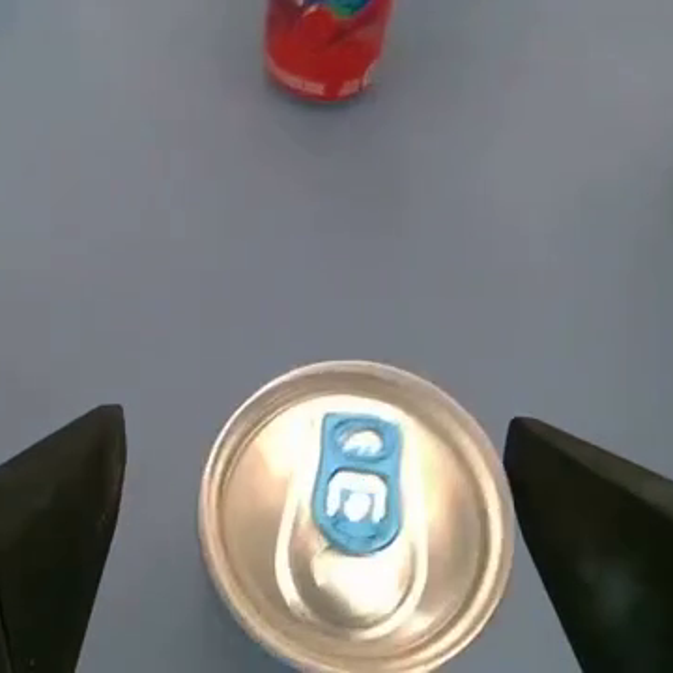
### Is the red can at (324, 34) less than 20 cm from where the fingers end? Reply YES or NO.
NO

### Which ways, and how much each, should the gripper shift so its fingertips land on the silver can at (357, 511)?
Right 0.4 cm, down 0.5 cm, back 1.3 cm

